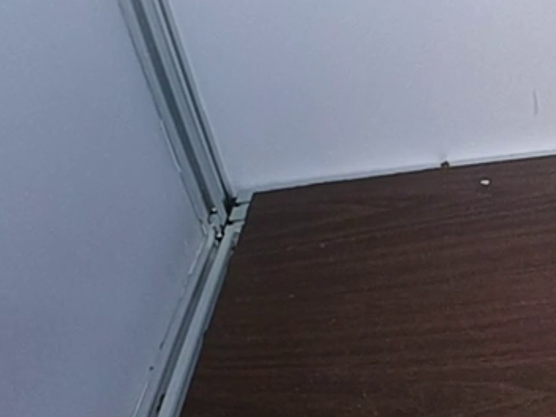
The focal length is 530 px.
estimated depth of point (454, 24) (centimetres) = 41.2
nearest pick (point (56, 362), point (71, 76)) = point (56, 362)
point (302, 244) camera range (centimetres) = 40.5
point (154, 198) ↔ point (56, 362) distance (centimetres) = 18.4
